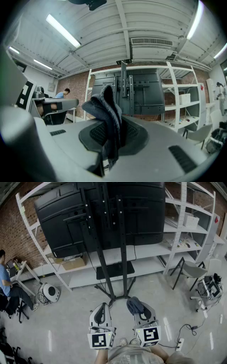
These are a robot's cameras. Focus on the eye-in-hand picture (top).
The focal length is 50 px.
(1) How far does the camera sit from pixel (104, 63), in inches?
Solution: Pixel (104, 63) sits about 82.1 in away.
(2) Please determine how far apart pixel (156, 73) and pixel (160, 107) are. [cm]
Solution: Around 49.1 cm.
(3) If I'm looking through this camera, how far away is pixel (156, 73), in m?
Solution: It's about 0.674 m away.
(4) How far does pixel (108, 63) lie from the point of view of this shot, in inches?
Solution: Estimated at 79.9 in.
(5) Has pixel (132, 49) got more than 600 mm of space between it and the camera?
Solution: Yes.
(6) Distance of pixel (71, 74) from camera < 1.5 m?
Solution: No.
